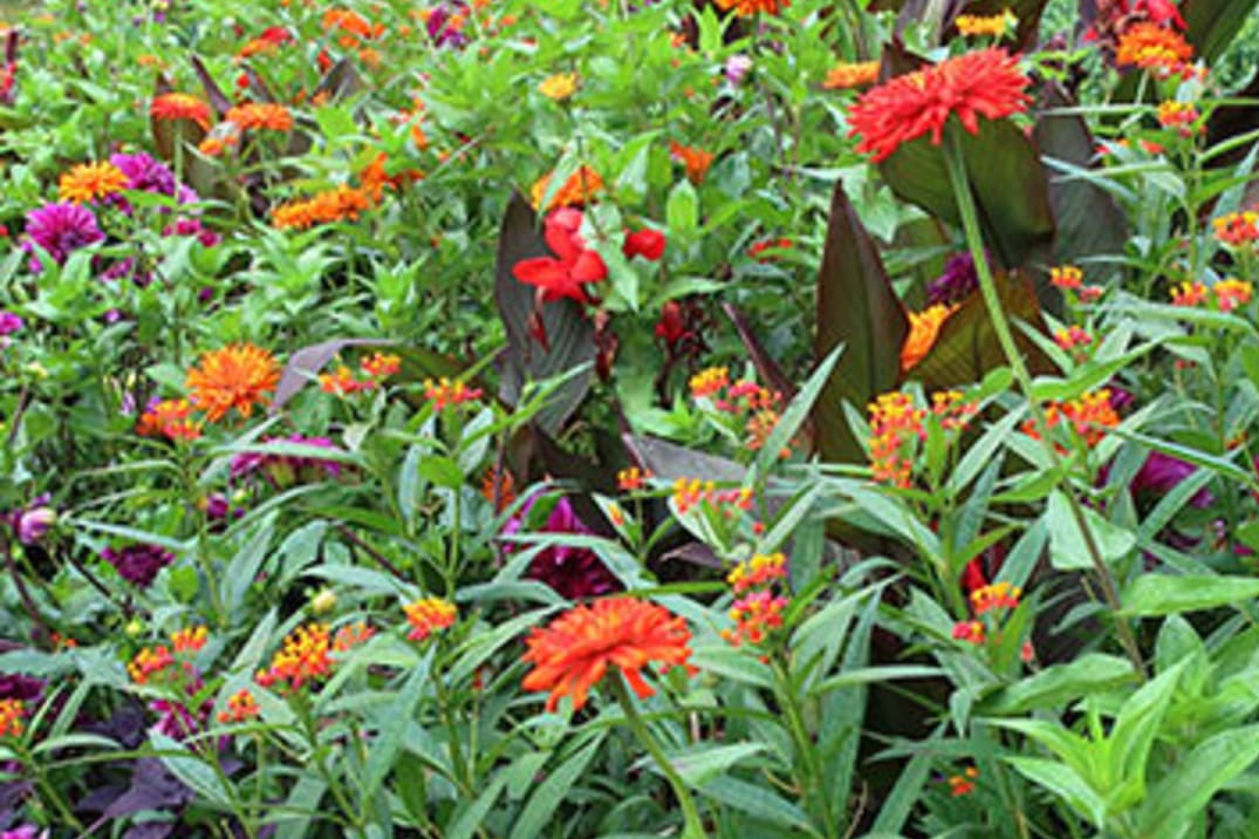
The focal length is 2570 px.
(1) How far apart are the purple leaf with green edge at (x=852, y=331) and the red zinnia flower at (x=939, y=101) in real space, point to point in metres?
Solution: Looks like 0.43 m.
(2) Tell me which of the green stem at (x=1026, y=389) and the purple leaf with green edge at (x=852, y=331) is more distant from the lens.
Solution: I'd go with the purple leaf with green edge.
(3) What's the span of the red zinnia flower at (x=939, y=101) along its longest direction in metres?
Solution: Around 0.10 m, longest side.
